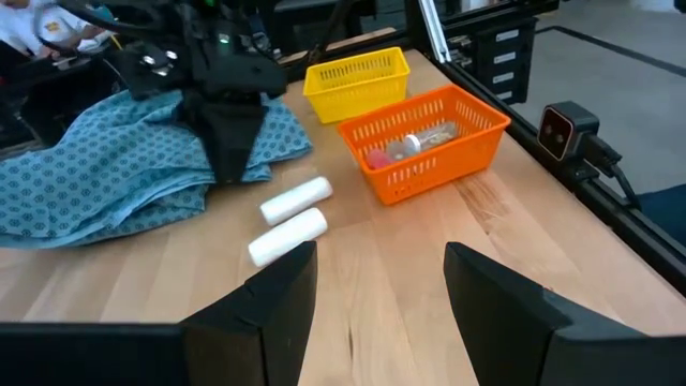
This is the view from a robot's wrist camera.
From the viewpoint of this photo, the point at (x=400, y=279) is 33 cm away.
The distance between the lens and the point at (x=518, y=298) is 7 cm.
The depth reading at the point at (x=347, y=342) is 28 cm.
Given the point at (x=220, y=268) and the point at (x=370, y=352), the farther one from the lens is the point at (x=220, y=268).
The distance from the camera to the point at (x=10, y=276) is 40 cm.
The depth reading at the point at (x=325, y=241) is 38 cm.
